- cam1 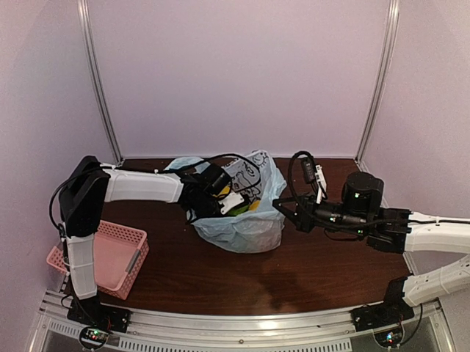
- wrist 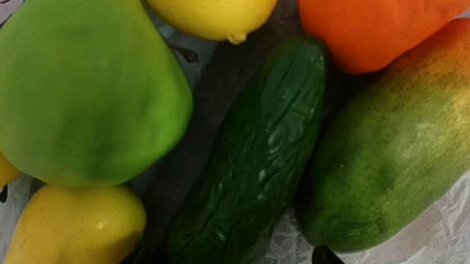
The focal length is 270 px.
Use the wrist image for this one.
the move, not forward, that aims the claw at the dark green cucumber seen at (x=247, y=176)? right: 4 mm and up: 38 mm
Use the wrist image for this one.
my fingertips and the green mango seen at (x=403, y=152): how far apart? 71 mm
